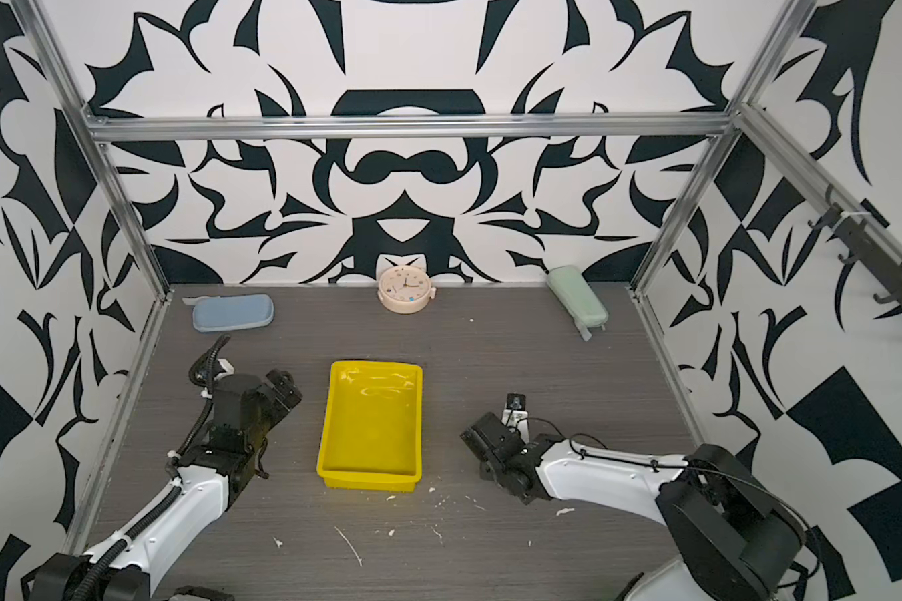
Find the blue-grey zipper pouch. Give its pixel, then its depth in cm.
(209, 313), 115.2 cm
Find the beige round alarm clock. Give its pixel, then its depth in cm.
(404, 290), 119.9 cm
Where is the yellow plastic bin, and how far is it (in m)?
(370, 432), 0.978 m
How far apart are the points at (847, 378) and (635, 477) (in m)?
0.460
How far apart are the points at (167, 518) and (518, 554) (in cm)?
57.8
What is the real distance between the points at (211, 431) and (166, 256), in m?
0.684
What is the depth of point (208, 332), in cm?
114.0
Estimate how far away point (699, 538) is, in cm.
45.5
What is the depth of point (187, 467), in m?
0.610
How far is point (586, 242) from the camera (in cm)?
118.9
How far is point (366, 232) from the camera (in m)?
1.162
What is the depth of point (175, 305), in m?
1.210
